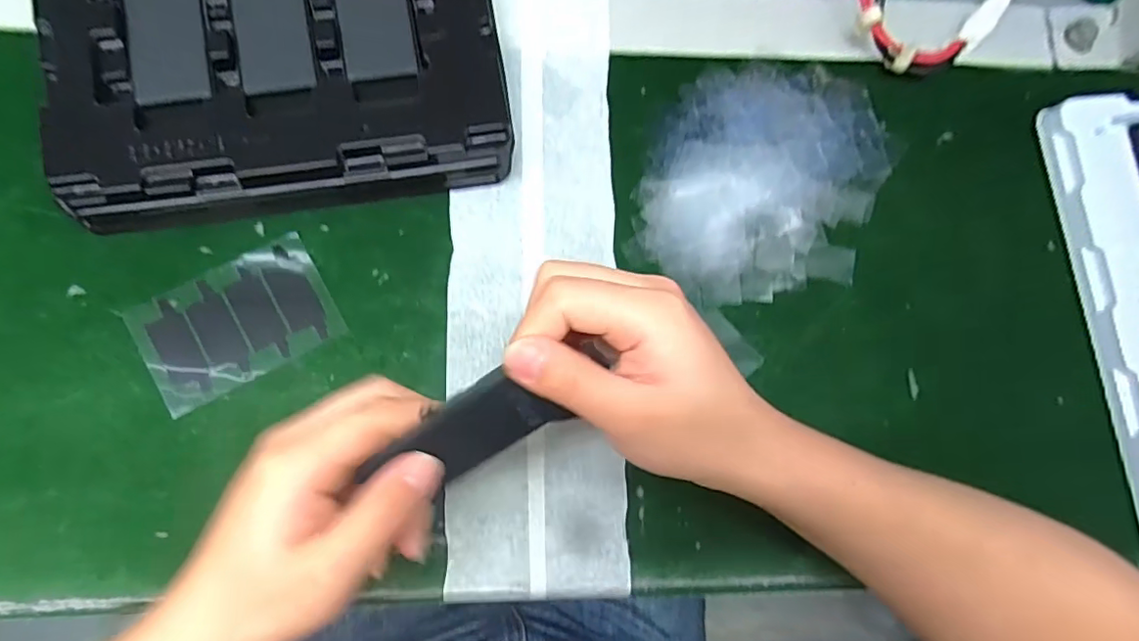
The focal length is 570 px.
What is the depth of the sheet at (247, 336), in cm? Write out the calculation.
Edges: (146, 368), (322, 279)
True size ≈ 10.1 cm
Size in the image = √((322 − 146)² + (368 − 279)²) = 197 px
Distance from the camera = focal length × true size ÷ size in the image = 570 × 10.1 ÷ 197 = 29.2 cm
